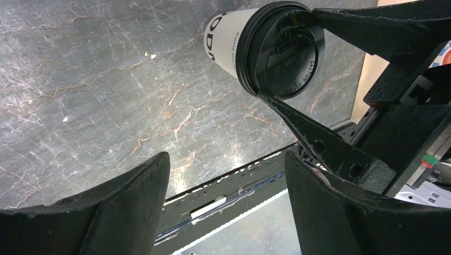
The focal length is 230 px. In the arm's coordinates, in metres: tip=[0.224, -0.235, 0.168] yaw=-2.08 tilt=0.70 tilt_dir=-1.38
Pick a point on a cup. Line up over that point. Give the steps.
Cup: pixel (264, 42)
Spot straight below the gripper: (152, 94)
Offset right in the image ≈ 0.059 m
Offset up in the image ≈ 0.064 m
Image right, in the arm's axes = (cos(yaw), sin(yaw)) = (cos(-2.08), sin(-2.08)) = (-0.487, -0.873)
Image up, in the arm's axes = (-sin(yaw), cos(yaw)) = (0.873, -0.487)
Move = offset right × image right + offset up × image up = 0.059 × (-0.487, -0.873) + 0.064 × (0.873, -0.487) = (0.027, -0.083) m
Target = tip + move = (0.224, -0.235) + (0.027, -0.083) = (0.251, -0.318) m
Length of the move = √(0.027² + (-0.083)²) = 0.087 m
Lined up before the move (within 0.02 m)? 0.087 ≥ 0.02, so no
